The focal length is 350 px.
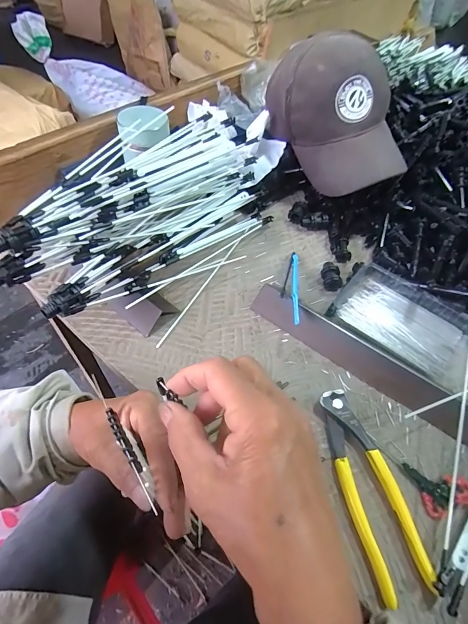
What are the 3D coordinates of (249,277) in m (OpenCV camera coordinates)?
(0.020, -0.045, 0.451)

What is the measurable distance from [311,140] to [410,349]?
321 millimetres

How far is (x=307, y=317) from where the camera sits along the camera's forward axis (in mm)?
400

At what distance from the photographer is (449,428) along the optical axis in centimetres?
34.2

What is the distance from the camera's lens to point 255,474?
15.1 centimetres

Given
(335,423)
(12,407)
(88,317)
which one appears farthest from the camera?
(88,317)

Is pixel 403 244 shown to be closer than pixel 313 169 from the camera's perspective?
Yes

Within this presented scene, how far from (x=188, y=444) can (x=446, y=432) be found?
0.29m

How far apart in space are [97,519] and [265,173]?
55.7 centimetres

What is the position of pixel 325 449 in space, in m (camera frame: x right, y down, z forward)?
(0.086, 0.129, 0.326)

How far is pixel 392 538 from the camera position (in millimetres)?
289

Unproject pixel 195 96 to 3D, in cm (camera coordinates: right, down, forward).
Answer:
(-6.1, -34.5, 55.8)

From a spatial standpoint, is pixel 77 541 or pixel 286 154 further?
pixel 286 154

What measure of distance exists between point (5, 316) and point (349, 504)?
4.908ft

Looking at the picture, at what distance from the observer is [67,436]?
0.888ft

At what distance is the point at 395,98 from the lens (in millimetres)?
562

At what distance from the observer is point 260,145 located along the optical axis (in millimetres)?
555

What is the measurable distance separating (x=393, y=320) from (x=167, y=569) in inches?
35.17

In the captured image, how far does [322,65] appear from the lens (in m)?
0.46

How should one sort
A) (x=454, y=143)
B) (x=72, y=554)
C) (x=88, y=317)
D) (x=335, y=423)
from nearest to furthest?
(x=335, y=423), (x=88, y=317), (x=72, y=554), (x=454, y=143)

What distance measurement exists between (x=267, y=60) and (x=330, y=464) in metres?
0.69

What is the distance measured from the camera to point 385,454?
32.6 centimetres

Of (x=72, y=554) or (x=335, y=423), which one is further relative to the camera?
(x=72, y=554)
